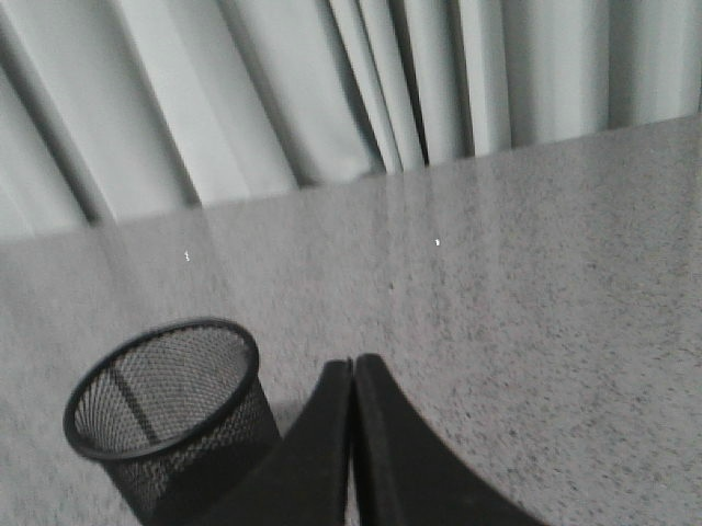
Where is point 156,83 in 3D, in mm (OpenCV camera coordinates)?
(-232, -196, 631)

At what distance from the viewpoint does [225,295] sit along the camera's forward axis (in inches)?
19.62

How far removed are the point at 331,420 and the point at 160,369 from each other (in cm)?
23.9

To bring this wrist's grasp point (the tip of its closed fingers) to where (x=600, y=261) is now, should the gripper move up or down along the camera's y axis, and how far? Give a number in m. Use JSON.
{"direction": "up", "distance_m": 0.024}

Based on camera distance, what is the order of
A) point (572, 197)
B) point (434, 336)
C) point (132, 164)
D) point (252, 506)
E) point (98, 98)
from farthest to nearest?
point (132, 164) → point (98, 98) → point (572, 197) → point (434, 336) → point (252, 506)

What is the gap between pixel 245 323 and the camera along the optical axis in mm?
451

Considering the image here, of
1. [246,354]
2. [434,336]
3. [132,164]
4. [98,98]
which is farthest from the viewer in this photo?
[132,164]

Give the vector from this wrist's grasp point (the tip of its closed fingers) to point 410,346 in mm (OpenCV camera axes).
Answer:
(39, 37, 270)

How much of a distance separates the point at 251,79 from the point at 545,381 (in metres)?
0.490

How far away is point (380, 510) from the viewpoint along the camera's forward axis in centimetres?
6.3

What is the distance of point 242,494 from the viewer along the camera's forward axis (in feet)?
0.219

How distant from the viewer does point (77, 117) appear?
25.07 inches

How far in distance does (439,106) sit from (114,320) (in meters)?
0.446

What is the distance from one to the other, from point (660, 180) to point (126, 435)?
50.3 centimetres

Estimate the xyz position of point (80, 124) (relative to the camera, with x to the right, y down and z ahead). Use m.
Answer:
(-0.325, -0.151, 0.641)

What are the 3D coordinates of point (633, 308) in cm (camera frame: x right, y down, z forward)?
(19.3, 3.9, 37.5)

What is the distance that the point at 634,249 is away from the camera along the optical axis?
432mm

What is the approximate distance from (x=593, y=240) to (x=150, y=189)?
52.8 centimetres

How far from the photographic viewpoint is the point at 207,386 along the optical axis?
31.0 cm

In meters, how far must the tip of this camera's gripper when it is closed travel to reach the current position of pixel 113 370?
0.206

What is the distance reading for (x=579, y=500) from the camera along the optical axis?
0.872 ft

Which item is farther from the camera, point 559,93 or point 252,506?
point 559,93

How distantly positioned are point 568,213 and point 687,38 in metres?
0.298

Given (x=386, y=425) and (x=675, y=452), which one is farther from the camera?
(x=675, y=452)

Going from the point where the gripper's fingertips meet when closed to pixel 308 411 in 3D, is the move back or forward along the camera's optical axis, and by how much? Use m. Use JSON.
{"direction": "back", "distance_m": 0.029}

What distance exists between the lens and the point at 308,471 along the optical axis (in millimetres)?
72

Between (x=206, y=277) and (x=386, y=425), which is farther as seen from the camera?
(x=206, y=277)
